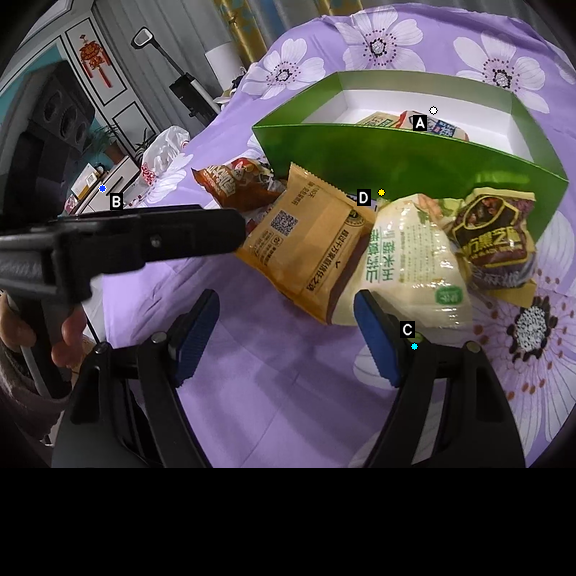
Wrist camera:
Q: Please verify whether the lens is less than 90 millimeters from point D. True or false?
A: false
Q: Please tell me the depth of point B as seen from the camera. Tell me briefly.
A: Looks like 1422 millimeters.
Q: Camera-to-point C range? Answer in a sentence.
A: I'd estimate 65 millimeters.
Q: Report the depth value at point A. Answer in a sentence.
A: That's 223 millimeters.
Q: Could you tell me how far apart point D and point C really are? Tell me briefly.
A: Best guess: 132 millimeters.
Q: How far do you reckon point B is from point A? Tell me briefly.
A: Best guess: 2248 millimeters.
